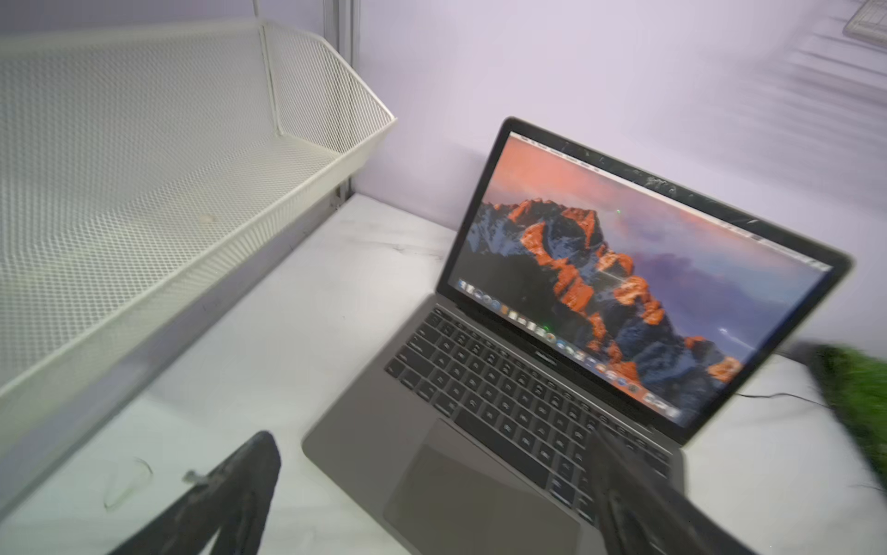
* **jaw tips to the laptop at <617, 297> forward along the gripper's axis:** 8.1 inches
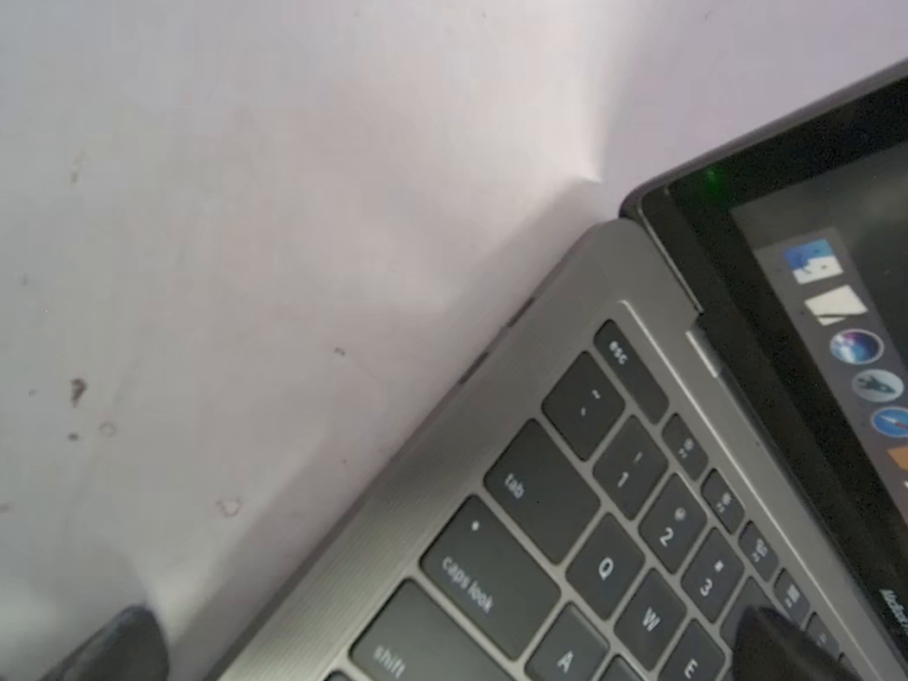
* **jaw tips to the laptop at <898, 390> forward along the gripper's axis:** 1.7 inches
